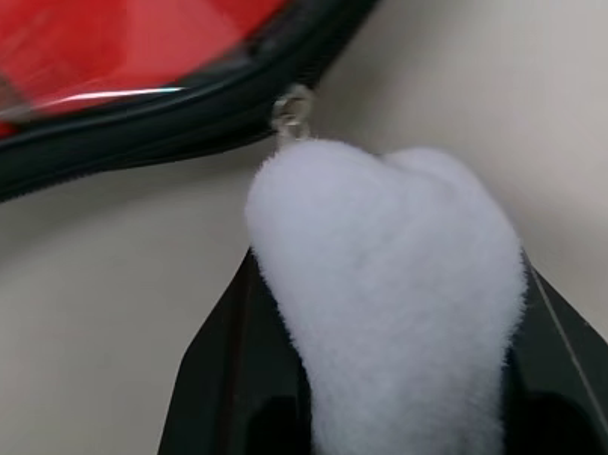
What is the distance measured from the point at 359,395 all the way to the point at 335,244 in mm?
15

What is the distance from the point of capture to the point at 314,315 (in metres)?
0.06

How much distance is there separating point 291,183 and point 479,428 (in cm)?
3.2

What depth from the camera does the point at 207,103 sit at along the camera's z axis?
0.303 ft

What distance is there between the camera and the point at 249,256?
77 millimetres

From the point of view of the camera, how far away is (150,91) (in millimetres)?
93

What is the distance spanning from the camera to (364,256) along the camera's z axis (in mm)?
62

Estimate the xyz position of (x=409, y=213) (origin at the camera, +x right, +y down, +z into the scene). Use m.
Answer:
(0.011, -0.002, 0.064)

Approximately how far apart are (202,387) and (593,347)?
4.1 cm

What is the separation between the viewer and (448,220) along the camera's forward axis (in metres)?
0.07

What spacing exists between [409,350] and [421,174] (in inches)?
0.83

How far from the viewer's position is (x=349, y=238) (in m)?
0.06

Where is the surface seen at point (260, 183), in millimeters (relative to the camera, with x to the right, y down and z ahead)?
(-5, -5, 69)

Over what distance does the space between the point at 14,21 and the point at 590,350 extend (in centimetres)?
9.9

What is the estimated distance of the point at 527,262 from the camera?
0.246 feet

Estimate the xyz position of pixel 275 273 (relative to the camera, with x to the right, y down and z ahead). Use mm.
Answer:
(-3, 5, 66)

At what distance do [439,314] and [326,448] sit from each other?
1.7 centimetres

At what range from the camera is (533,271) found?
74 mm
